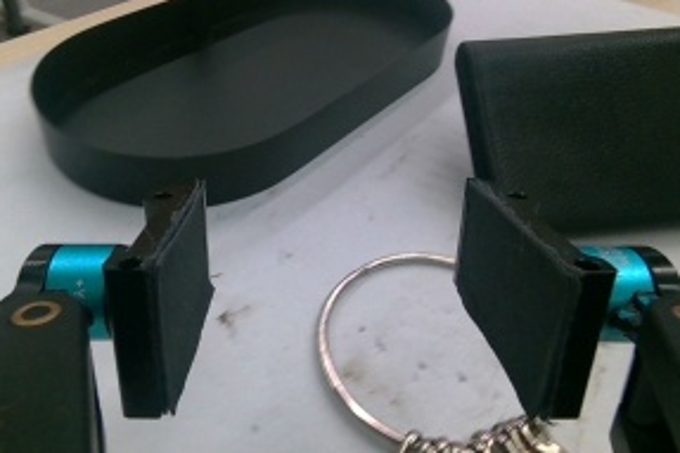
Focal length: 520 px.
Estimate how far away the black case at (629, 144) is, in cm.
25.0
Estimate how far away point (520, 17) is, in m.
0.428
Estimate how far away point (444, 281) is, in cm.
21.2
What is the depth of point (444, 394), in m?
0.175
